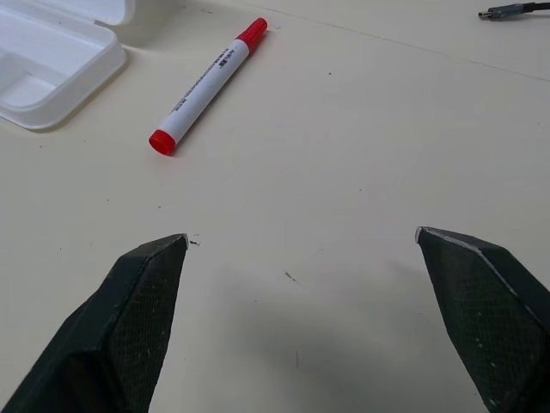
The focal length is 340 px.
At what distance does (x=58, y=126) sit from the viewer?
202mm

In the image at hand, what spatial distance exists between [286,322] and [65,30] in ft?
0.835

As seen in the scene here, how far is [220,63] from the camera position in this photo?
20.8cm

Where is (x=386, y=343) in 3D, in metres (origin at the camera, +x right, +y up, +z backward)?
(0.038, -0.045, -0.111)

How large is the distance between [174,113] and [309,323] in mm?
130

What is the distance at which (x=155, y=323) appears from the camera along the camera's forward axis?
0.076 meters

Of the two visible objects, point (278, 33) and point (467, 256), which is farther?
point (278, 33)

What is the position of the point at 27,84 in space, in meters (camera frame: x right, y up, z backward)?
(-0.159, 0.080, -0.219)

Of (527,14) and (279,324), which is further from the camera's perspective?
(527,14)

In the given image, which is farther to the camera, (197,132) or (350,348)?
(197,132)

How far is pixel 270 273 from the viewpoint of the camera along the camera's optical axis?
136mm

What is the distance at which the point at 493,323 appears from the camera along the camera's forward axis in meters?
0.069

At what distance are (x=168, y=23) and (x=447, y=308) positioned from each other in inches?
10.21

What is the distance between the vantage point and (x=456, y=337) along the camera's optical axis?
82 millimetres

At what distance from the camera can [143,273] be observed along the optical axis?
70 millimetres

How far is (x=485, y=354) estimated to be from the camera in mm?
71

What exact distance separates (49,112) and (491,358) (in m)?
0.234

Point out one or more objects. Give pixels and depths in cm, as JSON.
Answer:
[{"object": "red marker", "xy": [206, 85], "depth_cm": 19.8}]
